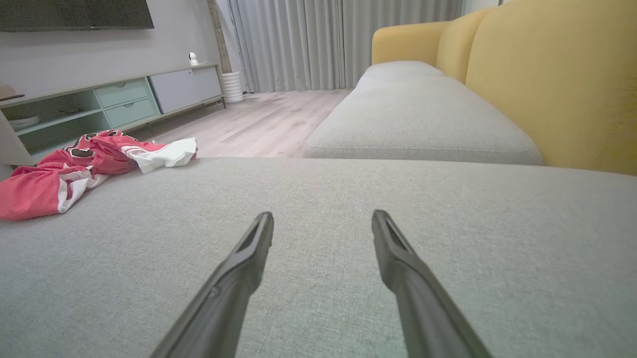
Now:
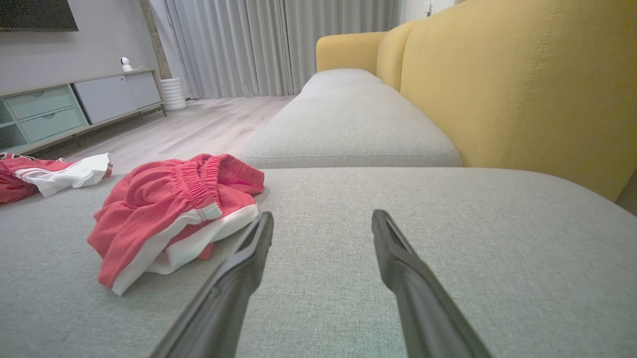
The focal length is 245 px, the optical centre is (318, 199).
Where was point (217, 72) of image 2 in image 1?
[273, 66]
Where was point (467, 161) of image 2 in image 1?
[549, 160]
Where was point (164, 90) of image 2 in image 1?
[225, 83]
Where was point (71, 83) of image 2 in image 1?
[148, 76]
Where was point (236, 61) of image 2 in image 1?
[291, 56]
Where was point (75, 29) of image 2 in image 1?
[152, 26]
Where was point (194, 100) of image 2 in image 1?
[250, 94]
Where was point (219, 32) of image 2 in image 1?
[276, 27]
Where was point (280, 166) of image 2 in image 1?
[345, 157]
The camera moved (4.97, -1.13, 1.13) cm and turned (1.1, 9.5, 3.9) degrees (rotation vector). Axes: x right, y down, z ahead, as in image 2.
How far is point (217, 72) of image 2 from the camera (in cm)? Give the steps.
Match in image 1: (273, 66)
Lens distortion: small
With the camera's turn undone = (273, 66) rotated by (-1.1, -9.5, -3.9) degrees = (221, 71)
Disparity in x = 221 − 217 = 4 px, too small to triangulate
Depth by eye ≈ 347.6 cm
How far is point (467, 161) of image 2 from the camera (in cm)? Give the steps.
Match in image 1: (549, 160)
Lens distortion: too large to triangulate
Depth by eye ≈ 59.6 cm
